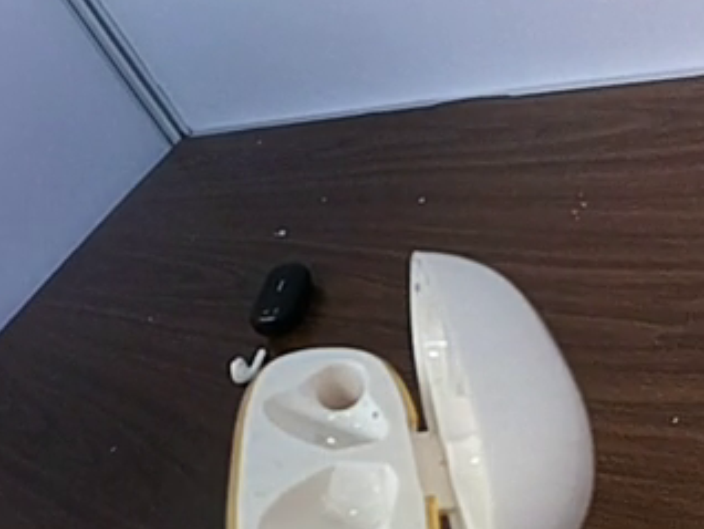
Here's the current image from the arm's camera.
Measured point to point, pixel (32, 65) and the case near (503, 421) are thirty-seven inches apart.
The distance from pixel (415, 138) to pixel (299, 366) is twenty-three inches.
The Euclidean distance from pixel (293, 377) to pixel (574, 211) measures sixteen inches.
